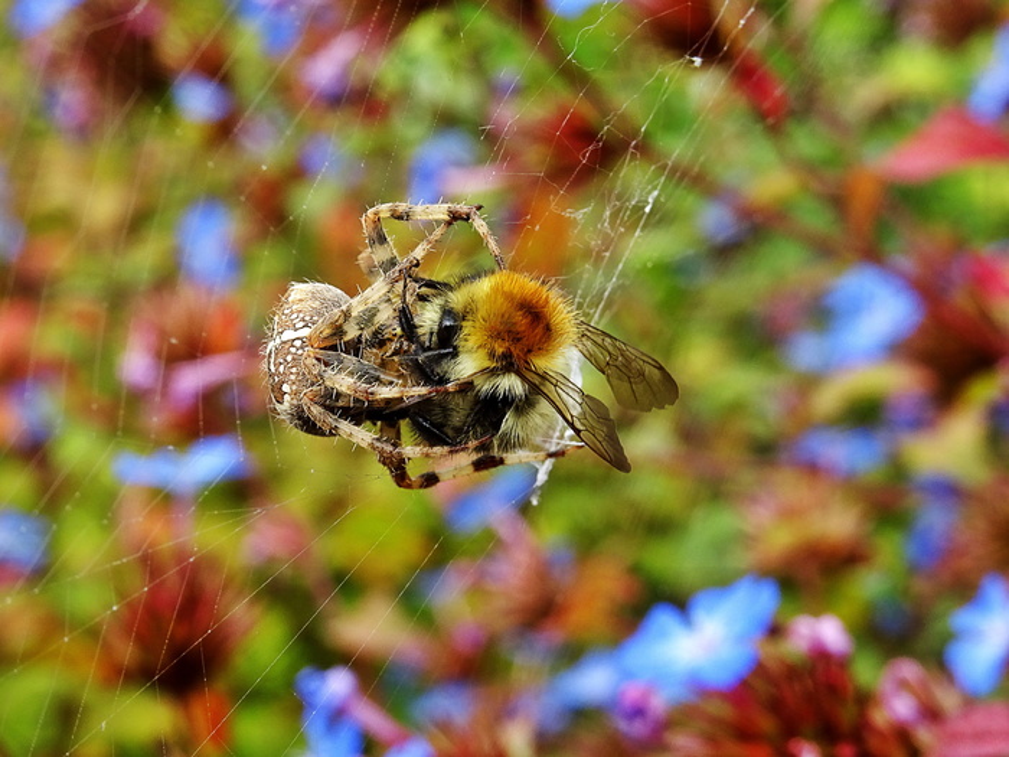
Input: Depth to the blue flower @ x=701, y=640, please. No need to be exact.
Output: around 6 inches
